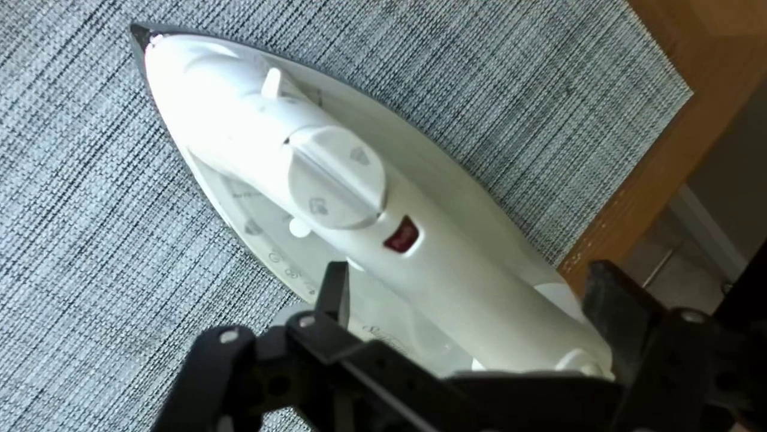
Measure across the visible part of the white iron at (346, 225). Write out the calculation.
True span ≈ 10.4 cm
Opposite edges: (291, 288), (425, 137)
Span in pixels = √((425 − 291)² + (288 − 137)²) = 202 px
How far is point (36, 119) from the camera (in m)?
0.205
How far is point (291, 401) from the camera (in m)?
0.116
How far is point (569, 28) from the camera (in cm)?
27.6
